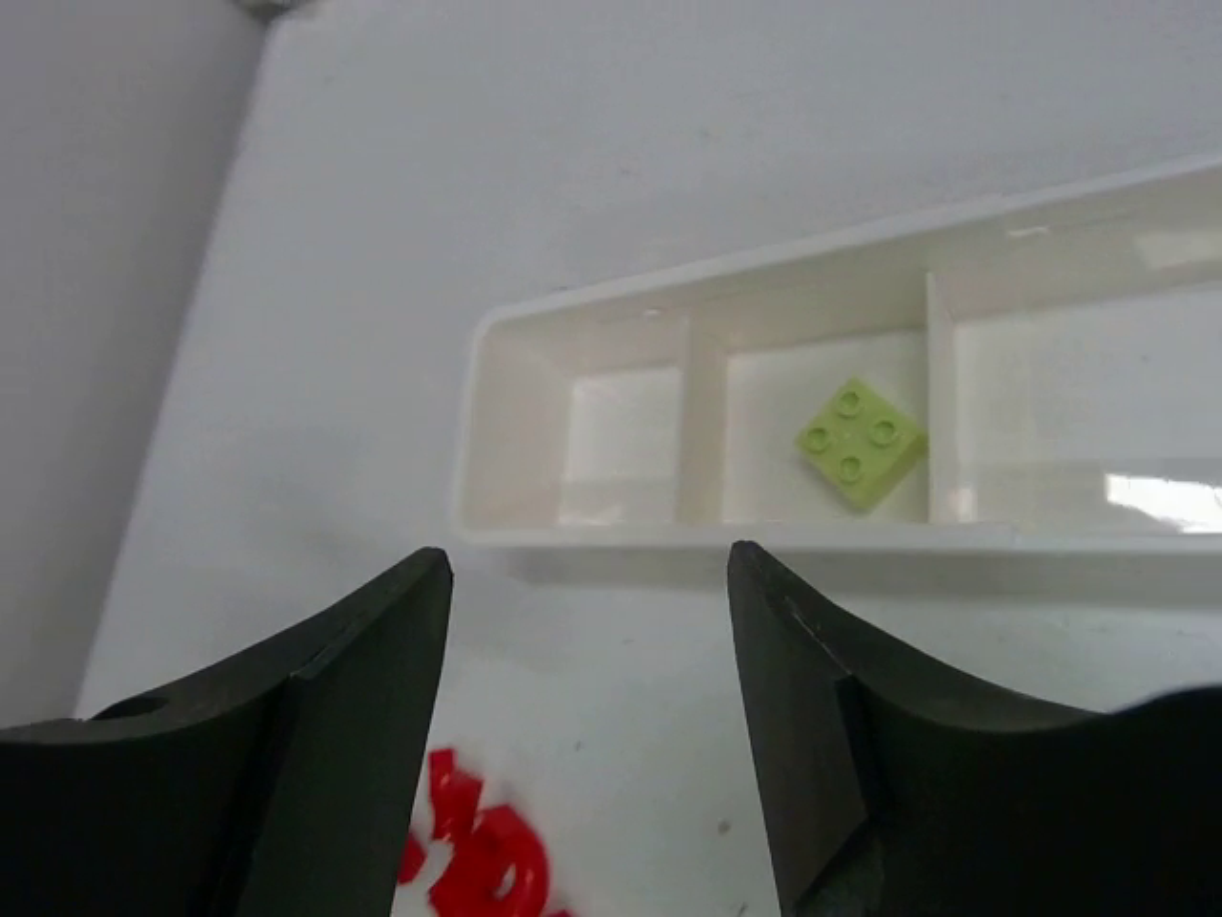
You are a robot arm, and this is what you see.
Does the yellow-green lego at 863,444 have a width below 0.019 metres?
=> No
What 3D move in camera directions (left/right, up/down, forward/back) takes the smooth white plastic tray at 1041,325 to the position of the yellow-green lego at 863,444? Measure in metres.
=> Left 0.06 metres; down 0.04 metres; forward 0.00 metres
